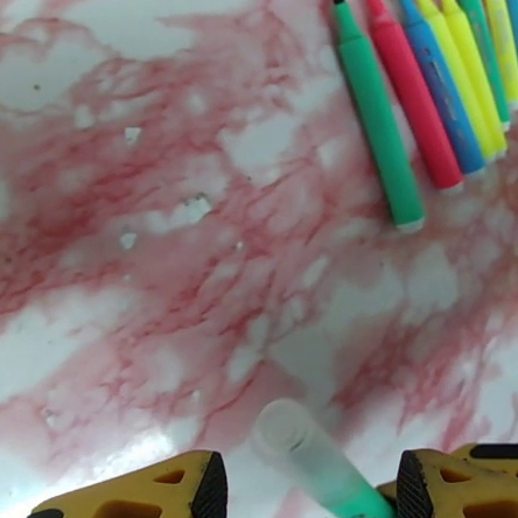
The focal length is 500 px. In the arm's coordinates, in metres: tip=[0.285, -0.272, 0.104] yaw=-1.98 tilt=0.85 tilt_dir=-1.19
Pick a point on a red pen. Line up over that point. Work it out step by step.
Red pen: pixel (396, 54)
Going straight down, the gripper lands at: (147, 379)
Offset right in the picture ~ 0.120 m
Offset up in the picture ~ 0.151 m
Picture right, in the arm's axes = (cos(yaw), sin(yaw)) = (cos(-1.98), sin(-1.98)) = (-0.398, -0.917)
Picture up, in the arm's axes = (-sin(yaw), cos(yaw)) = (0.917, -0.398)
Move = offset right * picture right + offset up * picture up = 0.120 * (-0.398, -0.917) + 0.151 * (0.917, -0.398) = (0.091, -0.170) m
New position = tip + move = (0.285, -0.272) + (0.091, -0.170) = (0.376, -0.442) m
Distance to move = sqrt(0.091**2 + (-0.170)**2) = 0.193 m
Lined up before moving (within 0.02 m)? 0.193 >= 0.02, so no
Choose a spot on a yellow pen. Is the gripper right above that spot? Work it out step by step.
Yellow pen: pixel (432, 14)
Going straight down, the gripper lands at: (147, 379)
Offset right in the picture ~ 0.151 m
Offset up in the picture ~ 0.188 m
Picture right, in the arm's axes = (cos(yaw), sin(yaw)) = (cos(-1.98), sin(-1.98)) = (-0.398, -0.917)
Picture up, in the arm's axes = (-sin(yaw), cos(yaw)) = (0.917, -0.398)
Move = offset right * picture right + offset up * picture up = 0.151 * (-0.398, -0.917) + 0.188 * (0.917, -0.398) = (0.112, -0.213) m
New position = tip + move = (0.285, -0.272) + (0.112, -0.213) = (0.397, -0.485) m
Distance to move = sqrt(0.112**2 + (-0.213)**2) = 0.241 m
Lined up (within 0.02 m)? 0.241 >= 0.02, so no
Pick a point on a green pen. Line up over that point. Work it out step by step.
Green pen: pixel (357, 54)
Going straight down, the gripper lands at: (147, 379)
Offset right in the picture ~ 0.092 m
Offset up in the picture ~ 0.142 m
Picture right, in the arm's axes = (cos(yaw), sin(yaw)) = (cos(-1.98), sin(-1.98)) = (-0.398, -0.917)
Picture up, in the arm's axes = (-sin(yaw), cos(yaw)) = (0.917, -0.398)
Move = offset right * picture right + offset up * picture up = 0.092 * (-0.398, -0.917) + 0.142 * (0.917, -0.398) = (0.094, -0.141) m
New position = tip + move = (0.285, -0.272) + (0.094, -0.141) = (0.379, -0.413) m
Distance to move = sqrt(0.094**2 + (-0.141)**2) = 0.169 m
Lined up before moving (within 0.02 m)? 0.169 >= 0.02, so no
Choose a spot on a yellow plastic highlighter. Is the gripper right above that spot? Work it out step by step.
Yellow plastic highlighter: pixel (503, 36)
Going straight down, the gripper lands at: (147, 379)
Offset right in the picture ~ 0.238 m
Offset up in the picture ~ 0.206 m
Picture right, in the arm's axes = (cos(yaw), sin(yaw)) = (cos(-1.98), sin(-1.98)) = (-0.398, -0.917)
Picture up, in the arm's axes = (-sin(yaw), cos(yaw)) = (0.917, -0.398)
Move = offset right * picture right + offset up * picture up = 0.238 * (-0.398, -0.917) + 0.206 * (0.917, -0.398) = (0.094, -0.300) m
New position = tip + move = (0.285, -0.272) + (0.094, -0.300) = (0.379, -0.572) m
Distance to move = sqrt(0.094**2 + (-0.300)**2) = 0.314 m
Lined up (within 0.02 m)? 0.314 >= 0.02, so no
